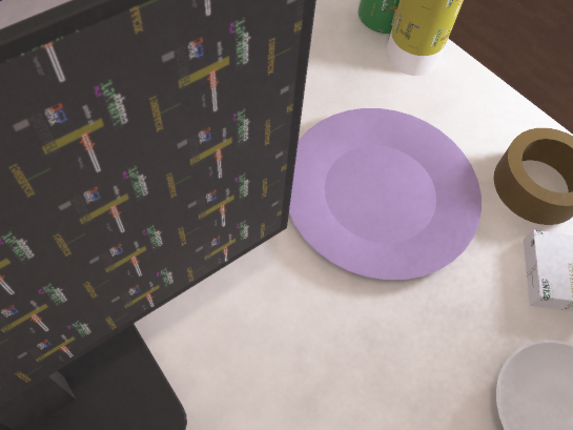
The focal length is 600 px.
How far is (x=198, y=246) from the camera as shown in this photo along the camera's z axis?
469mm

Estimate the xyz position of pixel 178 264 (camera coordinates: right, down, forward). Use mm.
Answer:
(-85, 39, 472)

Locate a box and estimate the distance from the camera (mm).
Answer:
(561, 271), 669 mm

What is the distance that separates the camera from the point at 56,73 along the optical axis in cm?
24.6

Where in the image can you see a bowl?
[566,412]

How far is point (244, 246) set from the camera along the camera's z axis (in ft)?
1.736

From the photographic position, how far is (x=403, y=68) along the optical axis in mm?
822

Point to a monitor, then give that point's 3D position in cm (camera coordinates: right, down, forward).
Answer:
(70,213), at (-12.0, -0.1, 33.1)

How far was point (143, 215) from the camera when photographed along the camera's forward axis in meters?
0.380

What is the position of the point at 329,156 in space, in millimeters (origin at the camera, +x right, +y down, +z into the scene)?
(54, -74, 749)

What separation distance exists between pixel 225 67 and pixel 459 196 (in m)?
0.481

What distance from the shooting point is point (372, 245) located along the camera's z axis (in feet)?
2.282

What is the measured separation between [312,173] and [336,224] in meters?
0.072

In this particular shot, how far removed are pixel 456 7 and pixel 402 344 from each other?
0.411 metres

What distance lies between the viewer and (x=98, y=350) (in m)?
0.618

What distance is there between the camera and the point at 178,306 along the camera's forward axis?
655mm
